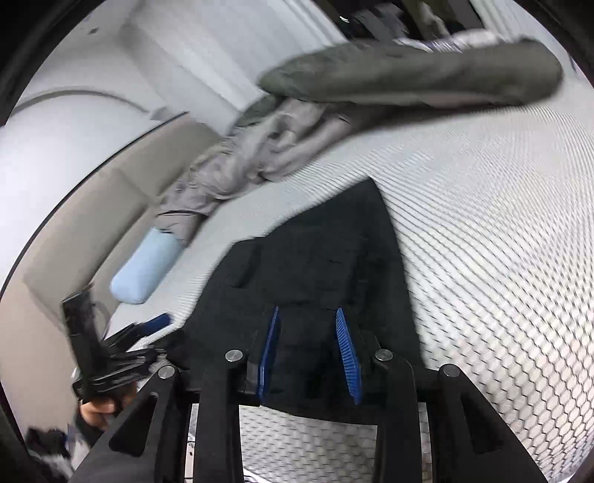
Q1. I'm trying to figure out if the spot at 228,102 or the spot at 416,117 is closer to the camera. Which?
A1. The spot at 416,117 is nearer.

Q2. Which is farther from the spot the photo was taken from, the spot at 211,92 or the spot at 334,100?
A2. It would be the spot at 211,92.

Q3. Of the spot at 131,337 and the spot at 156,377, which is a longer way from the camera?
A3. The spot at 131,337 is the more distant one.

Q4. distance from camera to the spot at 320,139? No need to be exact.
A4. Somewhere near 607 mm.

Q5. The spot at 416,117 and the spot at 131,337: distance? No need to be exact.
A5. About 749 mm.

